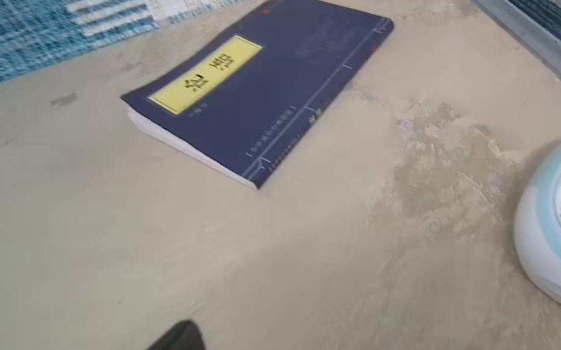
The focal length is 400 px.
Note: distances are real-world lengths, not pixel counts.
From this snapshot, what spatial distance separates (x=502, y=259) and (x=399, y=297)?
6.2 centimetres

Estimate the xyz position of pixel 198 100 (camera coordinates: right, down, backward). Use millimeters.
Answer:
(-62, -58, -354)

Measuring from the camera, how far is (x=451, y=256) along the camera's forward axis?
8.89 inches

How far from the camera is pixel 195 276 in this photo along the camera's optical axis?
10.81 inches

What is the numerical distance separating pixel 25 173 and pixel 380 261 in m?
0.294

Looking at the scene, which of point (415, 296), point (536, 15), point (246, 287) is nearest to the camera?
point (415, 296)

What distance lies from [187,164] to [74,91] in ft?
0.555

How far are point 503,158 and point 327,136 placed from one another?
0.132 m

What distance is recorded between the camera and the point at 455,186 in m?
0.251

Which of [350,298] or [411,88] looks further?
[411,88]

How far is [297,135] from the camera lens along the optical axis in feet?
1.035

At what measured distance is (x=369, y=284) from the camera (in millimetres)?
234

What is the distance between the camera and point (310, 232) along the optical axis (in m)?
0.269

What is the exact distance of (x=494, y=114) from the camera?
27.3cm

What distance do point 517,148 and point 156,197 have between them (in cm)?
26.0

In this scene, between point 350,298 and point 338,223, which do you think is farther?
point 338,223

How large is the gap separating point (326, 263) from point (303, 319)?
3.1 centimetres

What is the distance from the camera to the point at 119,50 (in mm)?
468

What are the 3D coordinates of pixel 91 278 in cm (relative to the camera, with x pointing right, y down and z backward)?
(-10.6, 5.5, -29.1)

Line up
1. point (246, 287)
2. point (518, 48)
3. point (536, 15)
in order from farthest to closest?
point (536, 15)
point (518, 48)
point (246, 287)

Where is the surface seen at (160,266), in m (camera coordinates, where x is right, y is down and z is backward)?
(-0.067, 0.050, -0.283)

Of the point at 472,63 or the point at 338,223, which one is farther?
the point at 472,63

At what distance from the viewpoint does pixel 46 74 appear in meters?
0.473
